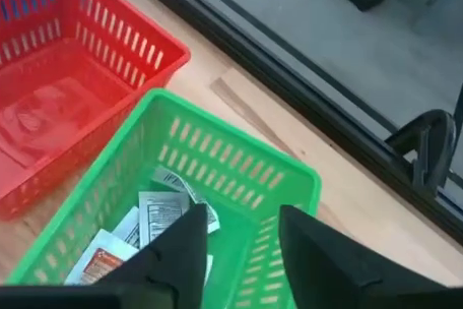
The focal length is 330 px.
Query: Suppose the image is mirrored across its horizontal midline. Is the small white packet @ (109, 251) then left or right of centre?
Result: left
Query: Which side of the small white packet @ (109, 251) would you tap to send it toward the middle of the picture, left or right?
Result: left
